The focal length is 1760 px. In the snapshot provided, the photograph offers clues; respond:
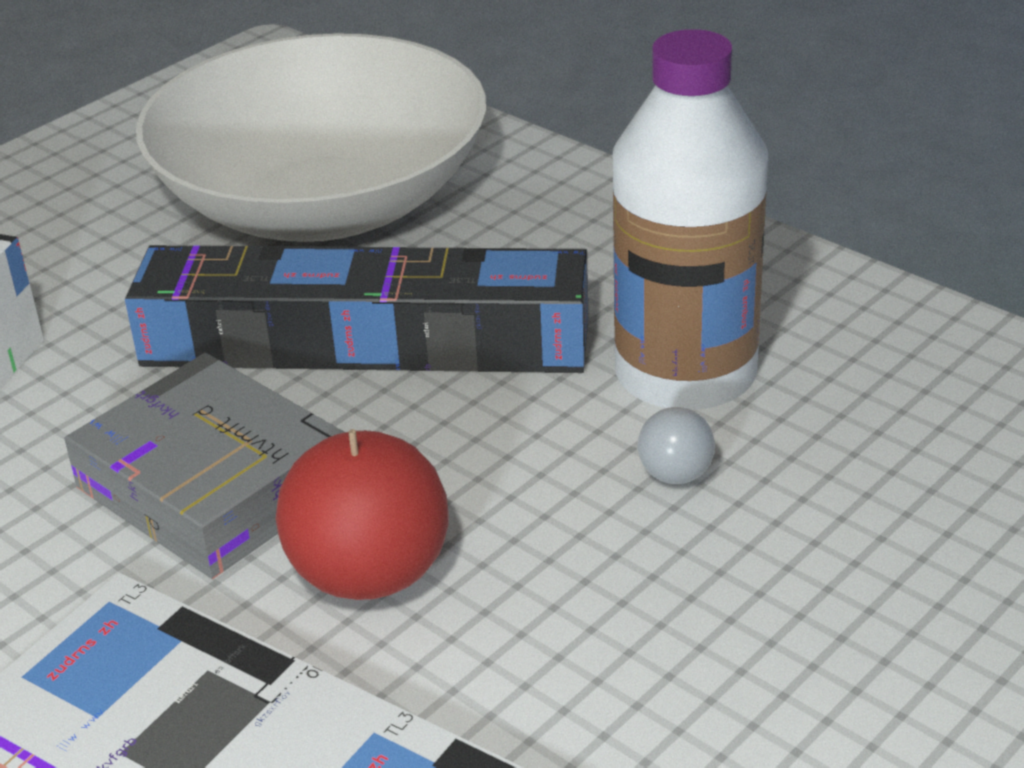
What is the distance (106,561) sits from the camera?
67.3 centimetres

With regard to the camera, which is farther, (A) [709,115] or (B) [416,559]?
(A) [709,115]

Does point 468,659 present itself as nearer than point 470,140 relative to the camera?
Yes

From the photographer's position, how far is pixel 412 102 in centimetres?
90.7

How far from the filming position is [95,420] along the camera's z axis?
699mm

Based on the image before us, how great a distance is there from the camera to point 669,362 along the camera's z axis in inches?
28.31

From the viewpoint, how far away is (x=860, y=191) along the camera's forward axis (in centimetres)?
261.3

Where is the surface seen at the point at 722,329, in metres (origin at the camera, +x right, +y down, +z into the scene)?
(0.085, -0.022, 0.710)

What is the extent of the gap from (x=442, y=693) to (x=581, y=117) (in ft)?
7.51

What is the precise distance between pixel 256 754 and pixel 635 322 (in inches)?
9.56

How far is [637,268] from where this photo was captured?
0.70m

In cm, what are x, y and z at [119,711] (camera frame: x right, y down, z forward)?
(-13.3, 11.1, 59.7)

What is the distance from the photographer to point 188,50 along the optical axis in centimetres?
308.7

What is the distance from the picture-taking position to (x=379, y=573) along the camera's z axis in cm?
62.1

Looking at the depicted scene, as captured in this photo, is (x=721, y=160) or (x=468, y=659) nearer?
(x=468, y=659)

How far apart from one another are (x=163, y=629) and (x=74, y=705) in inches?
1.70

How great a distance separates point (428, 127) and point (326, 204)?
0.412ft
